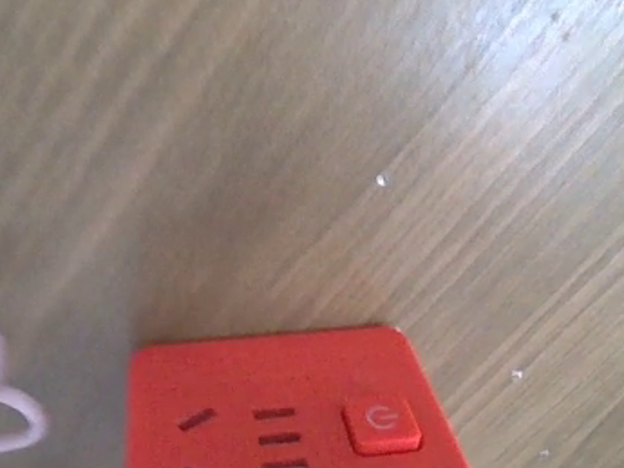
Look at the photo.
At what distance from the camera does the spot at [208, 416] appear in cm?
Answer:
13.0
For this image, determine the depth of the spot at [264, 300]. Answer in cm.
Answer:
14.8
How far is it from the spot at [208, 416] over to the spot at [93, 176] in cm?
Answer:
4.9
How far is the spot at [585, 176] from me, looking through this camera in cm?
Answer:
14.7
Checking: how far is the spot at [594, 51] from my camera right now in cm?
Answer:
13.3
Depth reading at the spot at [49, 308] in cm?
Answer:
13.9
